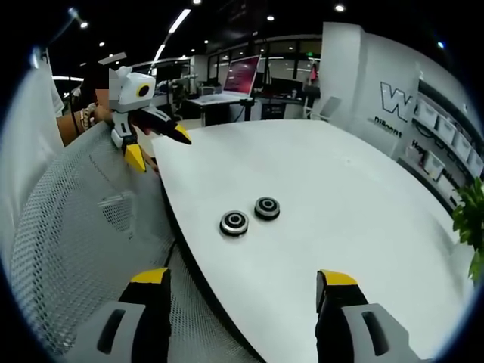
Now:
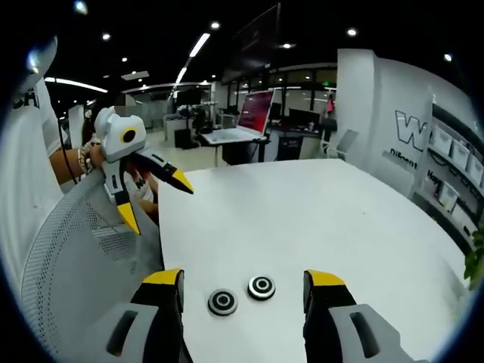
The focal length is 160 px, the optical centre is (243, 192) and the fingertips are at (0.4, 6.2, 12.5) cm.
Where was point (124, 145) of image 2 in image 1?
[137, 99]
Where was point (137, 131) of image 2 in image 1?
[150, 87]
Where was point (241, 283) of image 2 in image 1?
[248, 206]
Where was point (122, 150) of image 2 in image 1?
[134, 103]
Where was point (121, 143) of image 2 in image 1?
[135, 96]
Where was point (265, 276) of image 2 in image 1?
[269, 198]
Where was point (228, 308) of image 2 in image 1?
[240, 226]
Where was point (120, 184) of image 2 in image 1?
[129, 129]
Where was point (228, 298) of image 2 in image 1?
[239, 217]
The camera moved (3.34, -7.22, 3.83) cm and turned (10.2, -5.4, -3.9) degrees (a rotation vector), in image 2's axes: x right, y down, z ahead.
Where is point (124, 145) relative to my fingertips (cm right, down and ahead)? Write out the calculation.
Same point in image 1: (137, 99)
Lens distortion: significant, but it mostly cancels in the depth
Corrected for the turn = (137, 99) rotated by (-10.2, 5.4, 3.9) degrees = (170, 132)
Parallax in x = 170 - 124 = 46 px
Pixels from centre = 170 - 243 = -73 px
Depth = (focal length * move right - pixels from centre * move ahead) / parallax = (160 * 3.34 - (-73) * 3.83) / 46 = (534.4 - (-279.59)) / 46 = 813.99 / 46 = 17.7 cm
Right of the camera ~ -17.3 cm
Down from the camera ~ -6.9 cm
From the fingertips = (right, down, depth) - fingertips = (-17.3, -6.9, 17.7) - (0.4, 6.2, 12.5) = (-17.7, -13.1, 5.2) cm
Would the fingertips close on that exact spot? no
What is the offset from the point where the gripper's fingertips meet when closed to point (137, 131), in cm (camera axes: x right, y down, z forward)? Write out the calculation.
Same point in image 1: (150, 87)
Lens distortion: too large to triangulate
Depth by eye ~ 19.2 cm
Right of the camera ~ -16.3 cm
Down from the camera ~ -9.5 cm
From the fingertips = (right, down, depth) - fingertips = (-16.3, -9.5, 19.2) - (0.4, 6.2, 12.5) = (-16.7, -15.7, 6.7) cm
Would the fingertips close on that exact spot? no
